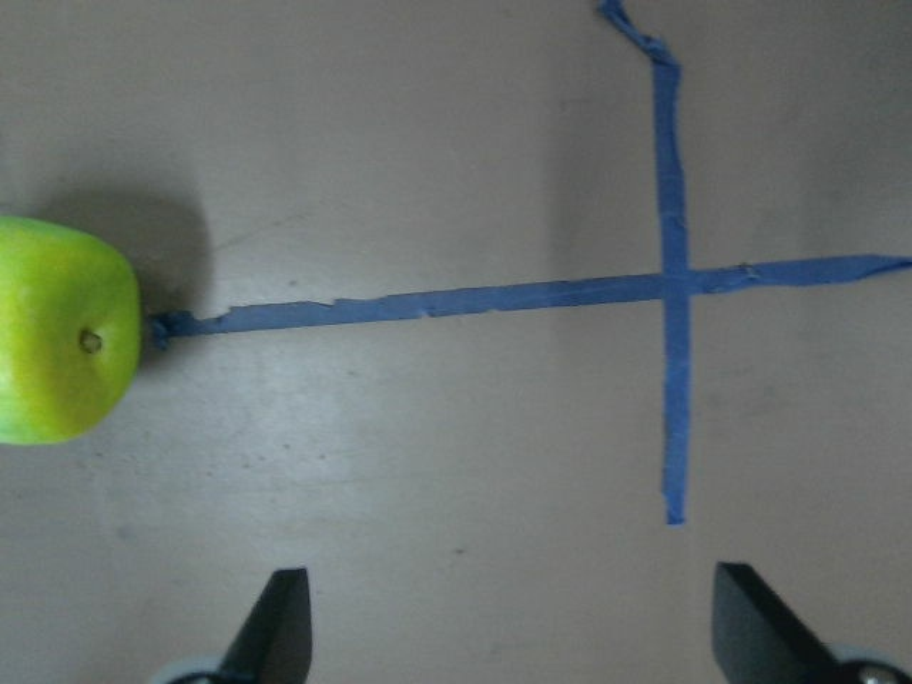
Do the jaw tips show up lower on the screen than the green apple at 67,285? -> yes
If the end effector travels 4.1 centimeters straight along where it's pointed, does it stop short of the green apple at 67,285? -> yes
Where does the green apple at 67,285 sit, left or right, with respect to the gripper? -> left
